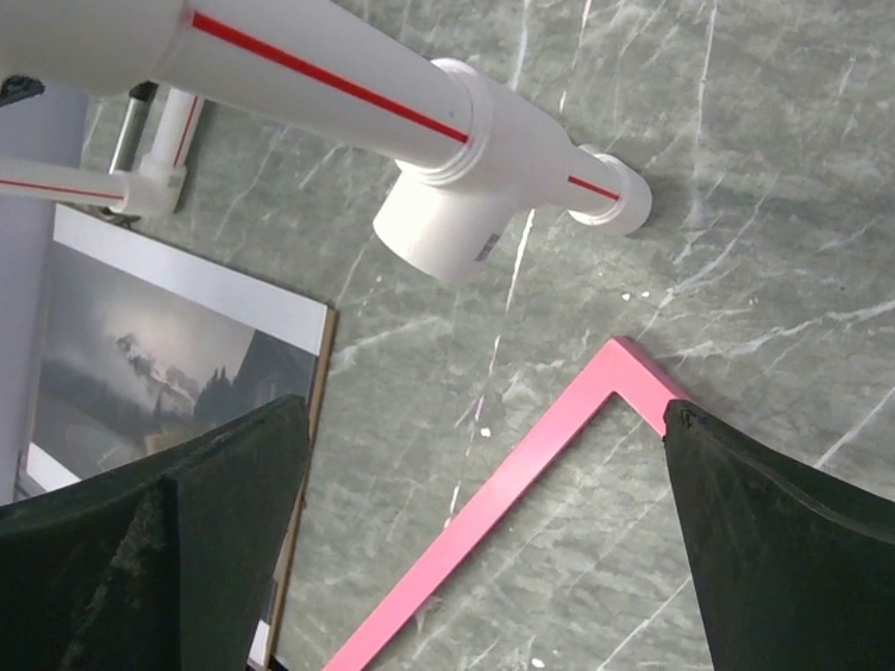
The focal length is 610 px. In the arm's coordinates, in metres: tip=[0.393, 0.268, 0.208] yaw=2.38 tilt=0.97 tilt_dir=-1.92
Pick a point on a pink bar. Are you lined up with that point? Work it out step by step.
Pink bar: at (621, 373)
Going straight down, the gripper lands at: (687, 364)
Offset right in the image ≈ -0.028 m
Offset up in the image ≈ -0.004 m
Image right, in the arm's axes = (cos(yaw), sin(yaw)) = (cos(2.38), sin(2.38)) = (-0.724, 0.690)
Image up, in the arm's axes = (-sin(yaw), cos(yaw)) = (-0.690, -0.724)
Move = offset right × image right + offset up × image up = -0.028 × (-0.724, 0.690) + (-0.004) × (-0.690, -0.724) = (0.023, -0.016) m
New position = tip + move = (0.393, 0.268) + (0.023, -0.016) = (0.416, 0.252) m
Length of the move = √(0.023² + (-0.016)²) = 0.028 m
Lined up (within 0.02 m)? 0.028 ≥ 0.02, so no
